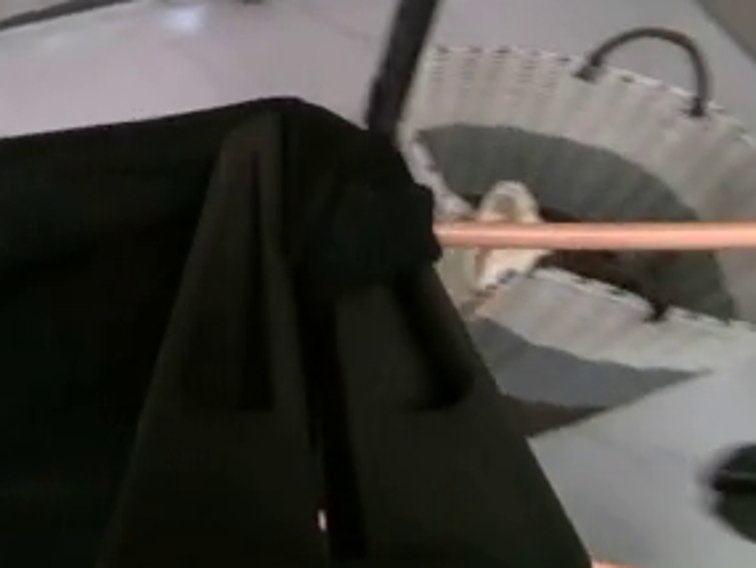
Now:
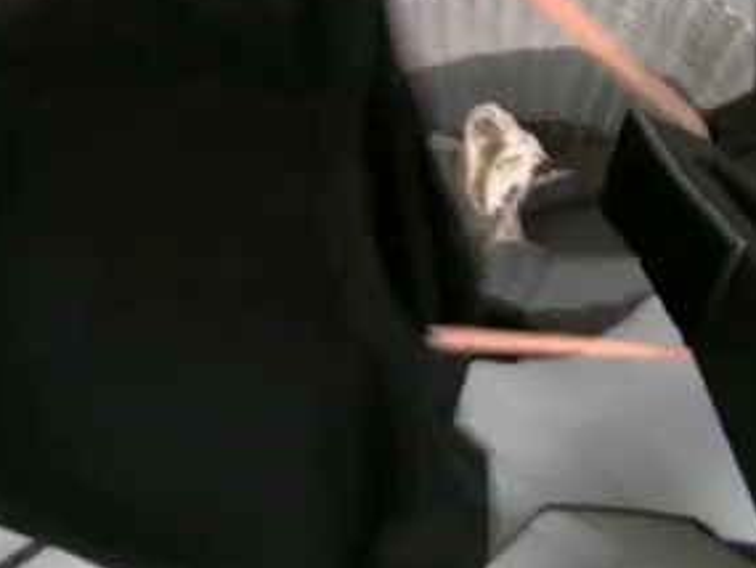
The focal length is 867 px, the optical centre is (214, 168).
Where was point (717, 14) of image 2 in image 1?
out of view
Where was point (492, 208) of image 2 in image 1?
[483, 283]
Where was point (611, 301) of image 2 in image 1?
[563, 406]
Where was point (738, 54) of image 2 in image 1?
out of view
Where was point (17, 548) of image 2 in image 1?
out of view
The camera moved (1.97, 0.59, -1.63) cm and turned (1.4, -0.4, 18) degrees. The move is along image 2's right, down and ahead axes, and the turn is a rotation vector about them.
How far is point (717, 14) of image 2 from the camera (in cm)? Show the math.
Same point in image 1: out of view, so can't triangulate
Estimated depth ≈ 97.2 cm
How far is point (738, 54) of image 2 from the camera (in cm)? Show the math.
Same point in image 1: out of view, so can't triangulate
Estimated depth ≈ 97.1 cm
